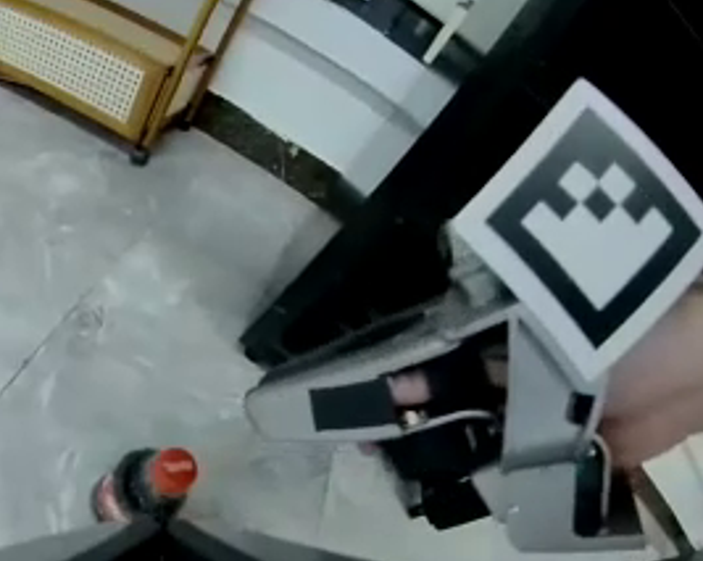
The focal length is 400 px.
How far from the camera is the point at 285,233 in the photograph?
0.847 metres

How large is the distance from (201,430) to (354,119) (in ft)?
2.498

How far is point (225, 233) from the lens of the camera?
70.8cm

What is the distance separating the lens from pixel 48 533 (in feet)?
0.783

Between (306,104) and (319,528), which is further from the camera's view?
(306,104)

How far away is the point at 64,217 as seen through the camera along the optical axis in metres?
0.472

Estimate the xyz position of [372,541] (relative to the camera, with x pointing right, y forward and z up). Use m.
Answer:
(0.055, 0.513, -0.349)

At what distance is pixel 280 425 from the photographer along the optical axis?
16.9 centimetres

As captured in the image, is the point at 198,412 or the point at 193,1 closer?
the point at 198,412

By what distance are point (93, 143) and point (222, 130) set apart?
0.362 metres

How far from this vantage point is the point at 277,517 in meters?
0.430

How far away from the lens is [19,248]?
388mm

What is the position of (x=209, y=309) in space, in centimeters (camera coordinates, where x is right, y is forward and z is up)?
(-20.1, 55.9, -4.1)

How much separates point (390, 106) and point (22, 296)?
0.831 meters

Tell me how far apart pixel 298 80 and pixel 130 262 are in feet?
1.955

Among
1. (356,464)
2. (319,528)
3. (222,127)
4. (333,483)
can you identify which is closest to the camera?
(319,528)

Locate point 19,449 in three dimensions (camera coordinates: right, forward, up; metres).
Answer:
(-0.295, 0.260, -0.162)

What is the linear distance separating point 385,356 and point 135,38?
0.996m

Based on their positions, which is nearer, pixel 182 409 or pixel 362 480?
pixel 182 409

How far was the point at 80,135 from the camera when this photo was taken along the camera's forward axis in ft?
2.037

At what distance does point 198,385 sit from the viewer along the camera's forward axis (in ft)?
1.513

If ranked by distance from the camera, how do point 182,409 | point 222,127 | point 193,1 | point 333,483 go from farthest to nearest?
point 222,127 > point 193,1 > point 333,483 > point 182,409

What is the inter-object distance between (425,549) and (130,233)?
2.189 ft
